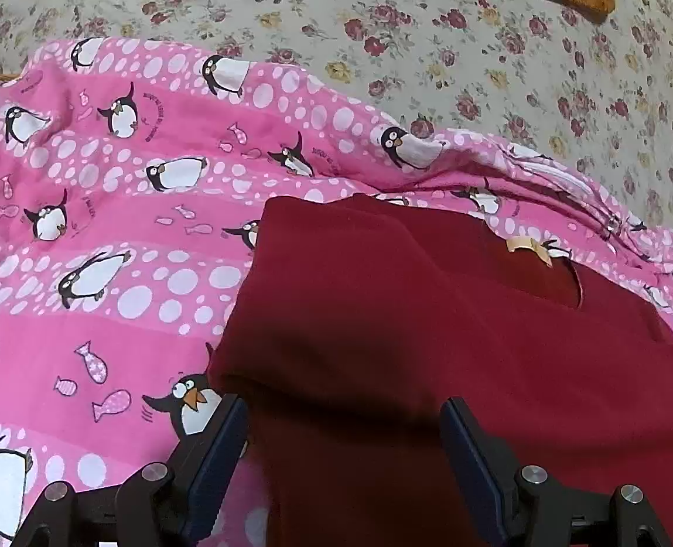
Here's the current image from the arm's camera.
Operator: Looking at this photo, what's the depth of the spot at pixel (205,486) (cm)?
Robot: 7.3
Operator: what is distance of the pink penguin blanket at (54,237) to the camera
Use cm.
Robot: 22.2
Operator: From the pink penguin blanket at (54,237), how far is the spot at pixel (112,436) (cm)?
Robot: 19.0
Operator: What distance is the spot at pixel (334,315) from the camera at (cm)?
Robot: 15.8
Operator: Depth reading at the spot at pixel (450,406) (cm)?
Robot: 10.3
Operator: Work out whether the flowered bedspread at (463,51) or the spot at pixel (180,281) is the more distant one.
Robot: flowered bedspread at (463,51)
